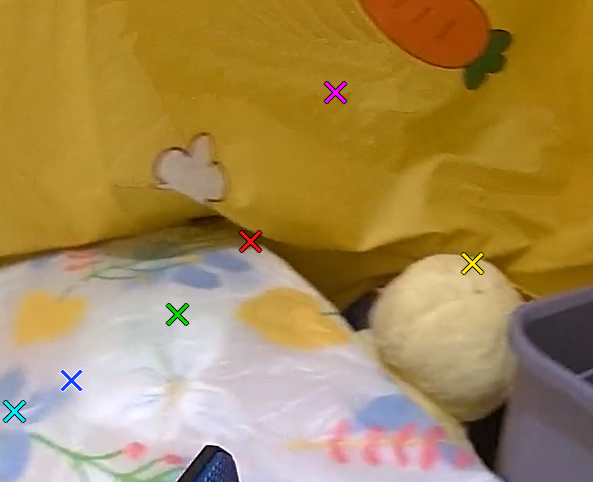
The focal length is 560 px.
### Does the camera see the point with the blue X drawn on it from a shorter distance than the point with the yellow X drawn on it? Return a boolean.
true

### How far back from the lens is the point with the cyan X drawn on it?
The point with the cyan X drawn on it sits about 305 millimeters away.

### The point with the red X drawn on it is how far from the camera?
I'd estimate 468 millimeters.

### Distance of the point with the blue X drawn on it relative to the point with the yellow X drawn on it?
The distance is about 321 millimeters.

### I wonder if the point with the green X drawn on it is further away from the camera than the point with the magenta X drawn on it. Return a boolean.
false

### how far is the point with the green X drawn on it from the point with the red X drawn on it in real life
122 millimeters or so.

